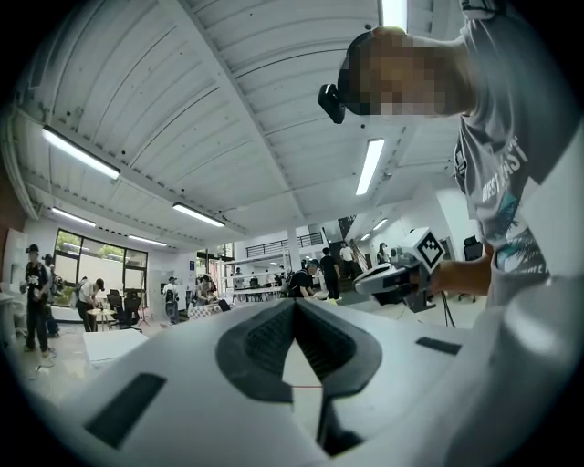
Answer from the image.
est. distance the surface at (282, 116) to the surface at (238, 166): 0.8 m
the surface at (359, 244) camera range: 4.2 m
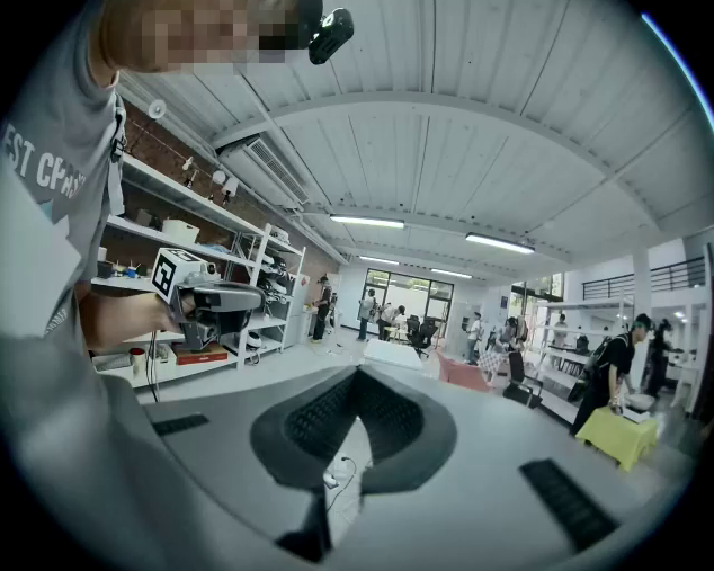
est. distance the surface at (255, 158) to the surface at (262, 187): 0.7 m
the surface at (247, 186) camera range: 2.1 m
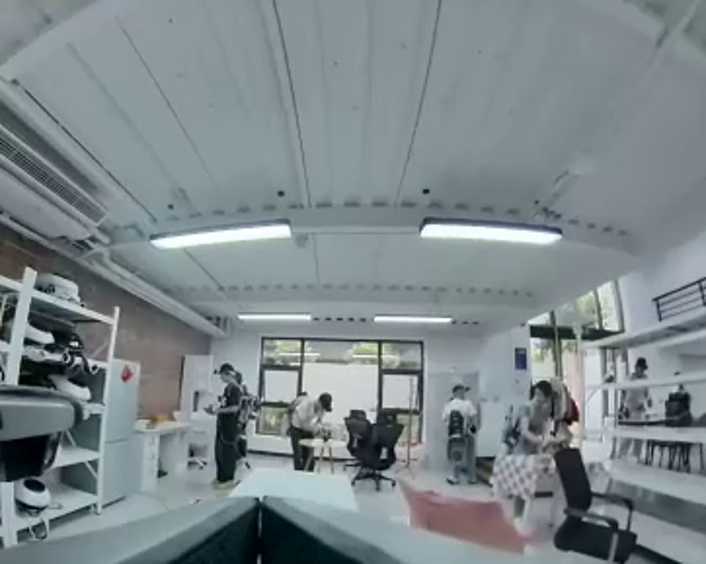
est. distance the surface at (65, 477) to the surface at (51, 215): 2.4 m
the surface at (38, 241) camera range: 1.7 m
